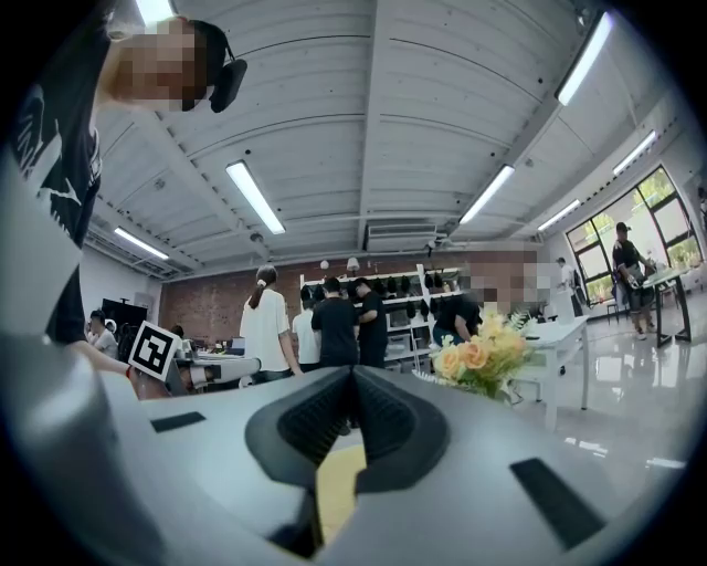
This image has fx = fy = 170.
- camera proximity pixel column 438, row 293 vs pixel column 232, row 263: pixel column 438, row 293
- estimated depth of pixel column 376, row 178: 6.6 feet
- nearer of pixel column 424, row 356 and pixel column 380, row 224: pixel column 424, row 356
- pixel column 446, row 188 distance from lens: 7.2 feet
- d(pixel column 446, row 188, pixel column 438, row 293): 5.6 feet
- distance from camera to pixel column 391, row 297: 8.8 feet
